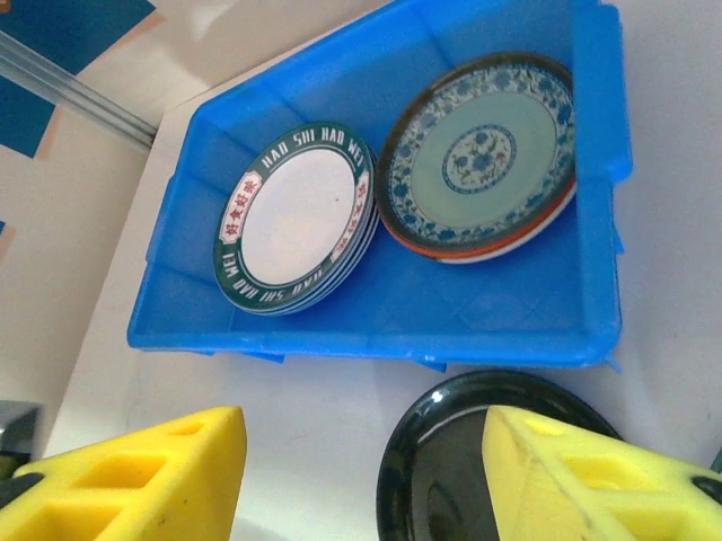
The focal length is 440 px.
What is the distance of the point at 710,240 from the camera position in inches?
9.02

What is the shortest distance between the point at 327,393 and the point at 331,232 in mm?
128

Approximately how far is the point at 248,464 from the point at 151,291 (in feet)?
0.554

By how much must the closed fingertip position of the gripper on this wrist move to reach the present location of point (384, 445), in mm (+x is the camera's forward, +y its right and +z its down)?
(208, 16, 86)

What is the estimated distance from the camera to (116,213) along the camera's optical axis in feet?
2.494

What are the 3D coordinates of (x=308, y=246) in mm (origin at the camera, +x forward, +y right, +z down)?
(371, -42, -20)

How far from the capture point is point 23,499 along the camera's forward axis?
58mm

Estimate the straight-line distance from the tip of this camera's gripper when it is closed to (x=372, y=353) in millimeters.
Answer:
123

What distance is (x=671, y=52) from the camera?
0.274 metres

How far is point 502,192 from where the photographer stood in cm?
28.6

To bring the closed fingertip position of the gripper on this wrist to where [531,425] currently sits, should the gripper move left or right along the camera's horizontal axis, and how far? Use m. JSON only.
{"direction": "right", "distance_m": 0.030}

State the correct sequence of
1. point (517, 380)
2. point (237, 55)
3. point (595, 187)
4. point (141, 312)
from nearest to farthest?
point (595, 187), point (517, 380), point (141, 312), point (237, 55)

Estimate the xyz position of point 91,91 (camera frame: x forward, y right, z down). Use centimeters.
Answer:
(72.1, -43.8, -29.4)

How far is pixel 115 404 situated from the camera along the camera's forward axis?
0.532m

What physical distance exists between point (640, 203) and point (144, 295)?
0.370 meters

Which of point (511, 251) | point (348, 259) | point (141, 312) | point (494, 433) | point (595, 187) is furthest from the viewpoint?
point (141, 312)

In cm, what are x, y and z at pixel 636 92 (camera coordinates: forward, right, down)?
(27.9, 17.7, -11.3)

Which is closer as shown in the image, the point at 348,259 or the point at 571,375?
the point at 571,375

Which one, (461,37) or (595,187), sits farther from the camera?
(461,37)

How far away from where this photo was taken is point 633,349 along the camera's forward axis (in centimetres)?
23.3

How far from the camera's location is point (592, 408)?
0.734 feet

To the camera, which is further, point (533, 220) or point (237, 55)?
point (237, 55)

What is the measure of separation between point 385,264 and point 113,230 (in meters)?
0.603

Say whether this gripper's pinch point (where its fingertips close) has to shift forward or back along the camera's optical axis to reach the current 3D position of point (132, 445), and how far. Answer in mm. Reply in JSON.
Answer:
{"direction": "back", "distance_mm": 22}

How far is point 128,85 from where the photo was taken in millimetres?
696

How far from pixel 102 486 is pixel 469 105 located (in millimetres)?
324

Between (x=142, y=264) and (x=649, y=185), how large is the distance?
1.934ft
